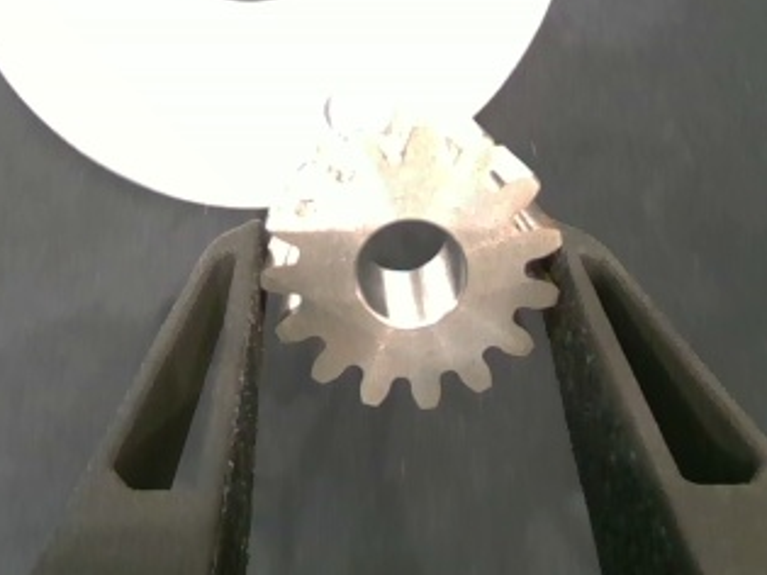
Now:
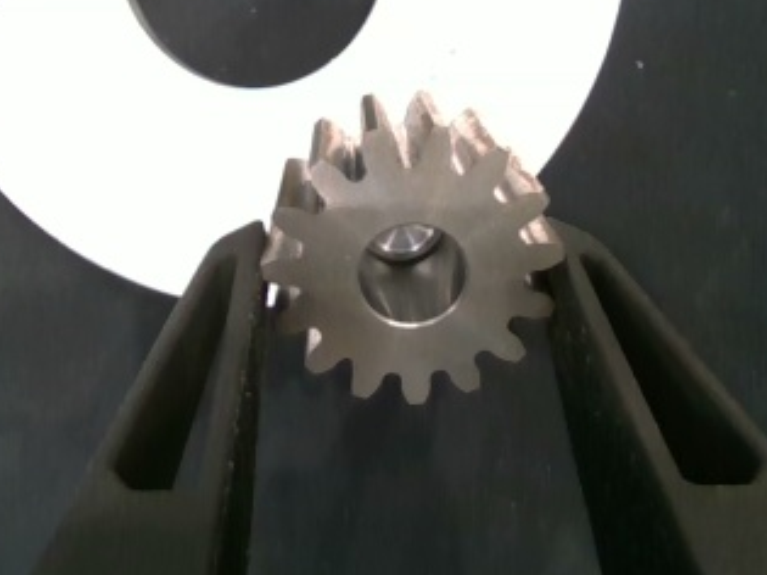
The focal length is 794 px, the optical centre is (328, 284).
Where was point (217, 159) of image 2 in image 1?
[218, 61]
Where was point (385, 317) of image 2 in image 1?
moved
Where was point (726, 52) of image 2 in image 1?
out of view
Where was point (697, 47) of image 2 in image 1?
out of view
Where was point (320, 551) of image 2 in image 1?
[300, 439]
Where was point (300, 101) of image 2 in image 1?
[293, 9]
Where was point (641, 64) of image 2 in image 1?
out of view
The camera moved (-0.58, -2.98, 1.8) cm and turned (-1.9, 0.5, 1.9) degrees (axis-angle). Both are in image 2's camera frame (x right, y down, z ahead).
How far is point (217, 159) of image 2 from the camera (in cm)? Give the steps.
Match in image 1: (218, 61)
Lens distortion: small
Without the rotation = (218, 61) rotated by (1.9, -0.5, -1.9) degrees = (202, 36)
Shift in y = 36 - 159 = -123 px
Pixels from centre = 36 - 284 = -248 px
Depth = (focal length * move down - pixels from centre * move ahead) / shift = (794 * (-2.98) - (-248) * 1.8) / (-123) = (-2366.12 - (-446.4)) / (-123) = -1919.72 / (-123) = 15.6 cm
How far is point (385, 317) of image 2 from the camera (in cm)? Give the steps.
Match in image 1: it moved, so can't triangulate
Depth by eye ≈ 11.0 cm
